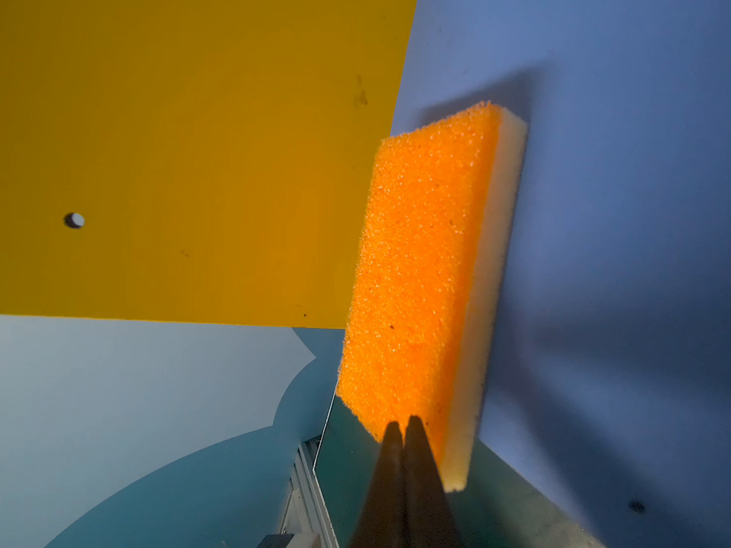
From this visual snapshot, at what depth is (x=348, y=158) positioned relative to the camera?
18.0cm

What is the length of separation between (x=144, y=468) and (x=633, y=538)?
0.630 m

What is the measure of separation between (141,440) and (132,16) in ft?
1.783

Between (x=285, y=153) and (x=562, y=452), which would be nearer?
(x=562, y=452)

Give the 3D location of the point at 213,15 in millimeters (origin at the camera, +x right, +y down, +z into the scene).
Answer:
(-65, -105, 140)

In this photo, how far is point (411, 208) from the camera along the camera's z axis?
12.5cm

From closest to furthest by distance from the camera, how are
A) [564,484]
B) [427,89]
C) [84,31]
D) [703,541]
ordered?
[703,541] → [564,484] → [84,31] → [427,89]

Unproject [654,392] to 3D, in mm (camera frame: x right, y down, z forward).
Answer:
(66, 25, 70)

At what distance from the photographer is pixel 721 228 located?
0.061 metres

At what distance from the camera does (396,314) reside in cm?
12.6

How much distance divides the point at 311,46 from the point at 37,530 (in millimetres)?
671

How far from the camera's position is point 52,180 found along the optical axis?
0.131 meters

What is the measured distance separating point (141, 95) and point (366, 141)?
0.102 metres

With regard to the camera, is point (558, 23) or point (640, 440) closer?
point (640, 440)

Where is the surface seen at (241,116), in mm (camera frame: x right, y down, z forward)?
(-57, -69, 153)

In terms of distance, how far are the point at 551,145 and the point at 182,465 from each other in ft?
2.130

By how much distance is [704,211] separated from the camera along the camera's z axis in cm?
6.3

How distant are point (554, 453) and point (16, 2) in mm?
219

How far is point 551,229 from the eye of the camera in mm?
94

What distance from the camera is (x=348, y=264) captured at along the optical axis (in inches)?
7.60

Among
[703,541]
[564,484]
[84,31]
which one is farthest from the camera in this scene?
[84,31]

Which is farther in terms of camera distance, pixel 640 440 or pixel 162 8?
pixel 162 8

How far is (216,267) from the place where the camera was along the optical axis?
0.529 ft
